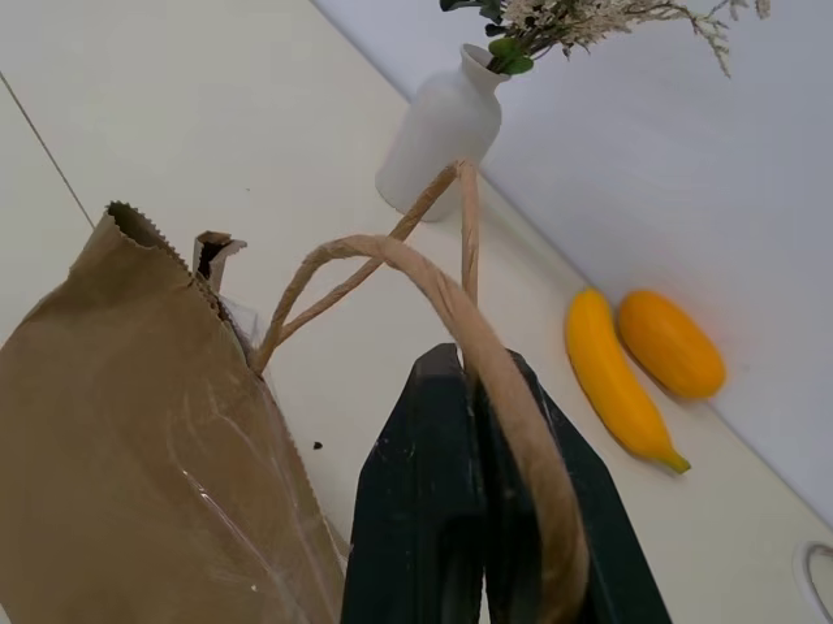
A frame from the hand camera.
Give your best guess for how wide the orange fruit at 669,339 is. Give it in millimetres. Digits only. 62
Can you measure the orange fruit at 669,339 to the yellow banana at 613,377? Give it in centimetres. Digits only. 9.4
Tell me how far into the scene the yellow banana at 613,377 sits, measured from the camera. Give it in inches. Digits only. 16.0
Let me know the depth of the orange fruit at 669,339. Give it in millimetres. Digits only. 460
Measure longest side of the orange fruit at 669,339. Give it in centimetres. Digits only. 11.7
